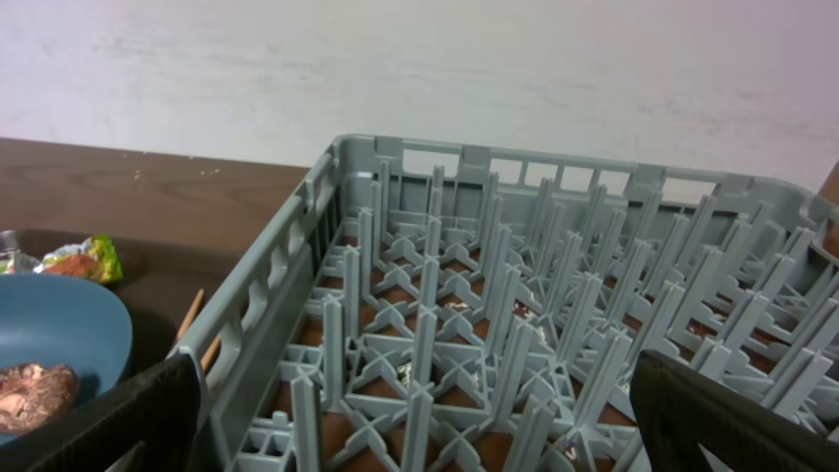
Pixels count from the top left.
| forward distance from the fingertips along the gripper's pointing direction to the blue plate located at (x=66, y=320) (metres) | 0.16 |
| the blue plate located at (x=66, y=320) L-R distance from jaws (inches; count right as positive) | -9 |
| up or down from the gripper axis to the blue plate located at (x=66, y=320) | down |
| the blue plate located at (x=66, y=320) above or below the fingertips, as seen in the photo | above |
